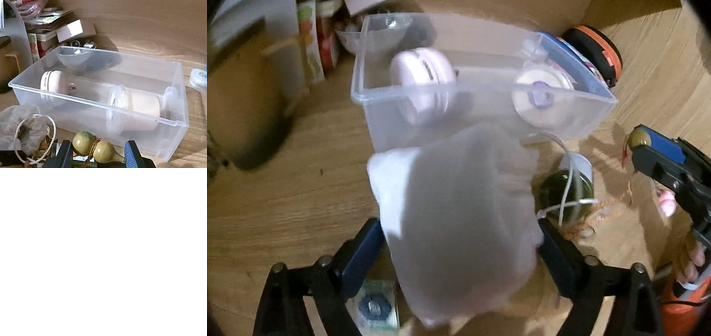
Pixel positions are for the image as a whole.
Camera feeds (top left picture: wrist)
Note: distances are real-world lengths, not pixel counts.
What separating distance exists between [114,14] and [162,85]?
0.668 feet

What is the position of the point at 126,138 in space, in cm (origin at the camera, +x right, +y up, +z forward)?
(3.0, -7.0, 19.9)

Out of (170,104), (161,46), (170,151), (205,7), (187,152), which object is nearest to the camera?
(170,151)

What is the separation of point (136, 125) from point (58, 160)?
0.369 feet

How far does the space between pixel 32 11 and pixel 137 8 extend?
24.4 cm

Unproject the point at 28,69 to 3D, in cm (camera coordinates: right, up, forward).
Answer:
(-12.7, 2.8, 25.7)

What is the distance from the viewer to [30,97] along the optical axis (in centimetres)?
21.9

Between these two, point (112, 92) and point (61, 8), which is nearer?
point (112, 92)

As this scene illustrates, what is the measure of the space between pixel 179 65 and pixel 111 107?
16.7cm

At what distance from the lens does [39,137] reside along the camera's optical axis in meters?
0.175

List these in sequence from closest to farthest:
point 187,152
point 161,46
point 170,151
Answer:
point 170,151
point 187,152
point 161,46

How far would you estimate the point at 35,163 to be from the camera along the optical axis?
15.3 cm

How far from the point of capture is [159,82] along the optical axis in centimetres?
30.3

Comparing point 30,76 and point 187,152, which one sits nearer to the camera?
point 187,152

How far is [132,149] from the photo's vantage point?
9.7cm

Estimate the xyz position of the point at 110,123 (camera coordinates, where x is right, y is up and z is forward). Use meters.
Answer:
(0.009, -0.048, 0.191)

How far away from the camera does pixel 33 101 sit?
8.74 inches

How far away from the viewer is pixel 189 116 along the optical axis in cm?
26.3

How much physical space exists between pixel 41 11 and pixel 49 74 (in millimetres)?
191

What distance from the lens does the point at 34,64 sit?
0.270m

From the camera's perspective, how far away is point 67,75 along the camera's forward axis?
0.370 m

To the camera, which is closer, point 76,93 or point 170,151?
point 170,151

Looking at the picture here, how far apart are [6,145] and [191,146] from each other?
10.09 inches
